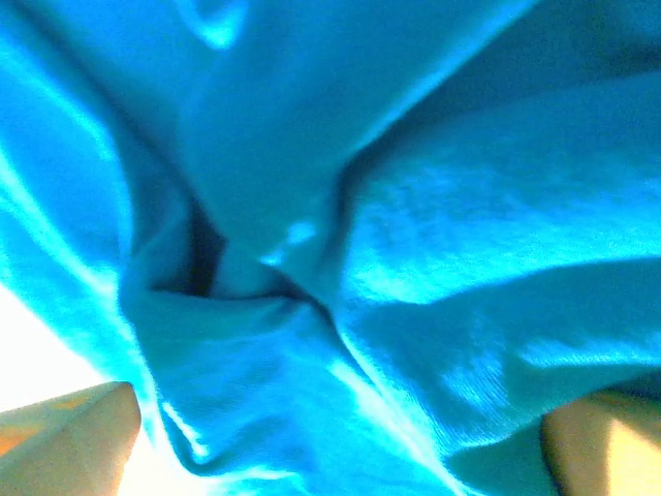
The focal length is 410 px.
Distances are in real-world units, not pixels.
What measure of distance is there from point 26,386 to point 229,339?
112 mm

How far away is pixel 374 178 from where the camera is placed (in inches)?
2.93

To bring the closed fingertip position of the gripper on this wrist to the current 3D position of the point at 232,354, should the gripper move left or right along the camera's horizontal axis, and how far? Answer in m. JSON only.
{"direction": "left", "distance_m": 0.024}

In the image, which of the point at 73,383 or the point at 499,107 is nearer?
the point at 499,107

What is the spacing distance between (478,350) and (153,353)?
7.0cm

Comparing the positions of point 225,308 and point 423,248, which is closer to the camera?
point 423,248

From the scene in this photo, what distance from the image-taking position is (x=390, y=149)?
0.243ft

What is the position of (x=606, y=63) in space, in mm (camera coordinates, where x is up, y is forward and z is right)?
(29, 62, 43)

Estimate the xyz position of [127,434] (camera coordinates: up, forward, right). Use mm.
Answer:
(-41, 90, -46)

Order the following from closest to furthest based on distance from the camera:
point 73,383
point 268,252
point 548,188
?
point 548,188 < point 268,252 < point 73,383

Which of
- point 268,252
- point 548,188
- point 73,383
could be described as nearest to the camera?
point 548,188

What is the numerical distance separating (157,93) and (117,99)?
11 millimetres

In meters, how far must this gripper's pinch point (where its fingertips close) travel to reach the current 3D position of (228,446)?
0.033

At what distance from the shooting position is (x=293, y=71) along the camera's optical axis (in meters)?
0.074

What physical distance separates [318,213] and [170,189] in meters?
0.038

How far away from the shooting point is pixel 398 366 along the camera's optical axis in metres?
0.077

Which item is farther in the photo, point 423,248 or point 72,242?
point 72,242

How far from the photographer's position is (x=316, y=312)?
0.304 ft

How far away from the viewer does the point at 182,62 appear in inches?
3.22

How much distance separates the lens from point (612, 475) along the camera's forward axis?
7.1 cm

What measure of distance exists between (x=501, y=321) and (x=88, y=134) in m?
0.095

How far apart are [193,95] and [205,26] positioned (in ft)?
0.043

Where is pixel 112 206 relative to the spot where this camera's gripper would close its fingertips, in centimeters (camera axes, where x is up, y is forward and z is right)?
(4.5, 0.1, -5.3)

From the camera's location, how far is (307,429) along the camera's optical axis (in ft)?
0.342

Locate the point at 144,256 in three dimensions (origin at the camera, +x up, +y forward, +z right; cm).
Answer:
(-0.1, 9.2, -4.3)

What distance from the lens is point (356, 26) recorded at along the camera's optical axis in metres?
0.069

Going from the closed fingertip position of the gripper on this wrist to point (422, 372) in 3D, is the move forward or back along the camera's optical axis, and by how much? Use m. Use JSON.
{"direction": "back", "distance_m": 0.017}
